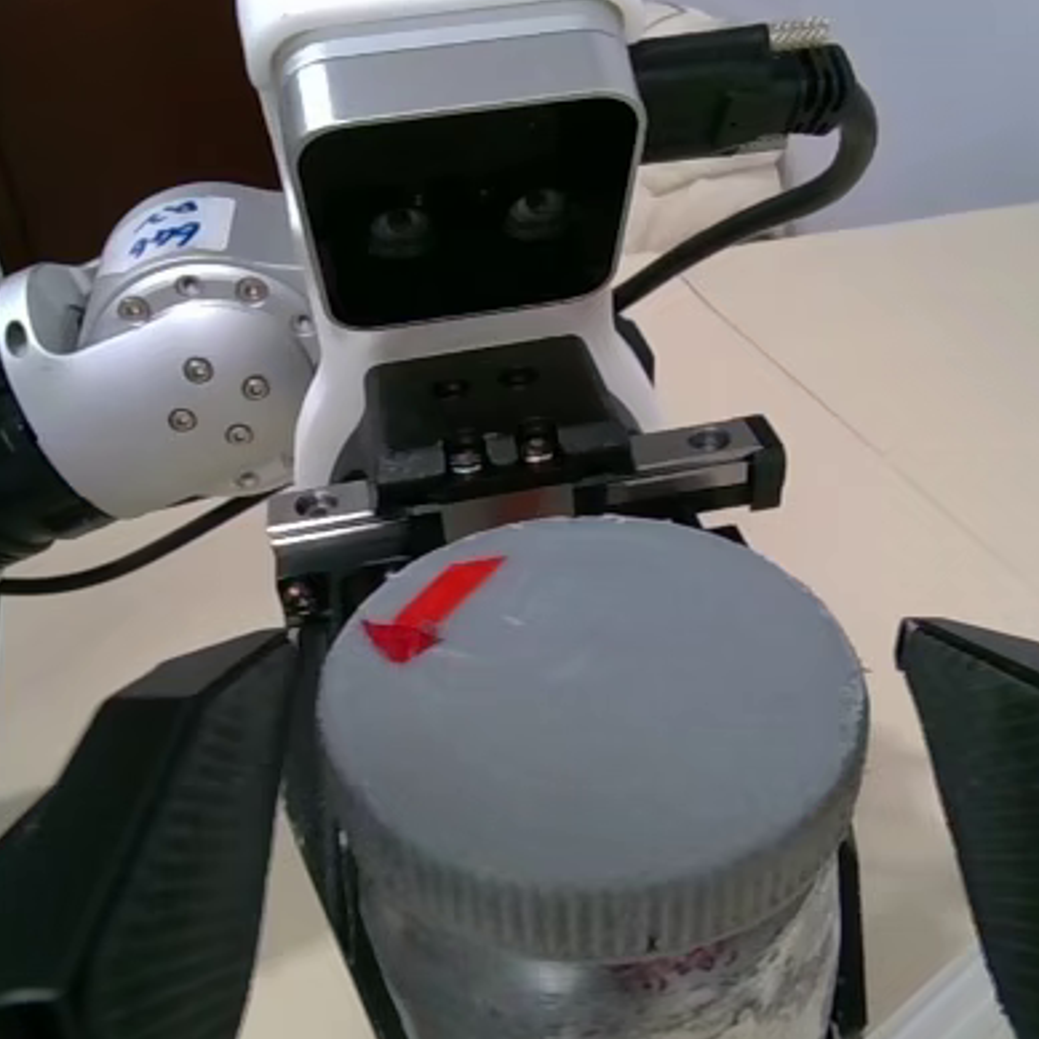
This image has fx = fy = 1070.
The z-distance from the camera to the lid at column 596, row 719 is 8.0 cm.
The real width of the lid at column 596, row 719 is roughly 4.1 cm.
